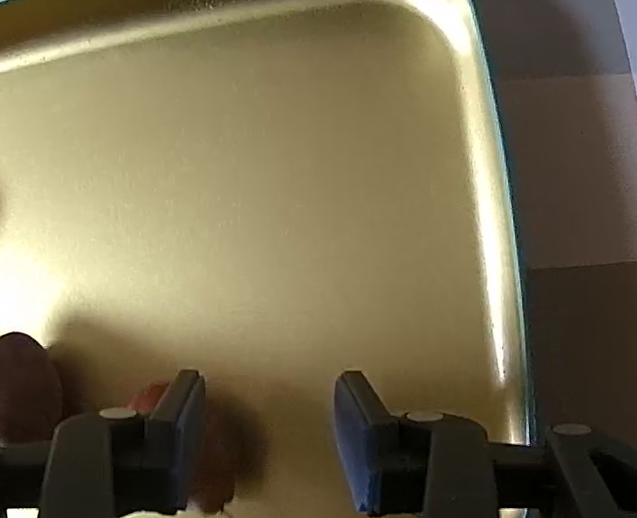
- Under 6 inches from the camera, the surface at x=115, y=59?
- No
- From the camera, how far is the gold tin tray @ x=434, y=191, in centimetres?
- 21.6 centimetres
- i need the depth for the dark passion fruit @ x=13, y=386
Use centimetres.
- 19.8 centimetres
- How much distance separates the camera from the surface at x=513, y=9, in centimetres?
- 22.3 centimetres
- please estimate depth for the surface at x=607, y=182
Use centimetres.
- 20.7 centimetres
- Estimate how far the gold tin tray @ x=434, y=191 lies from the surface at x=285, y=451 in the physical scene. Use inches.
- 3.8 inches
